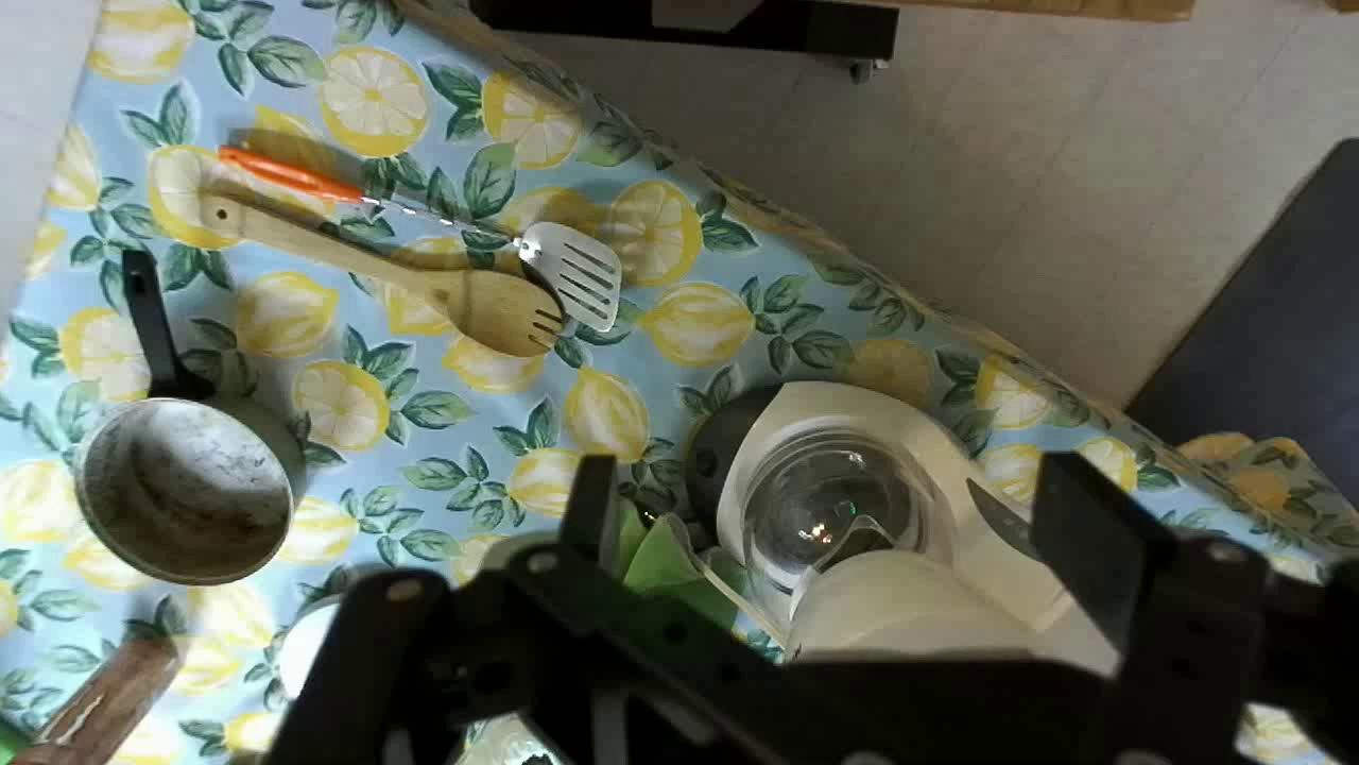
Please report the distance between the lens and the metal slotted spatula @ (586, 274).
It's 59.4 cm away.
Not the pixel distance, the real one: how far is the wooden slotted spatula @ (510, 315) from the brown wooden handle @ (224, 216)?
It comes to 22.0 cm.
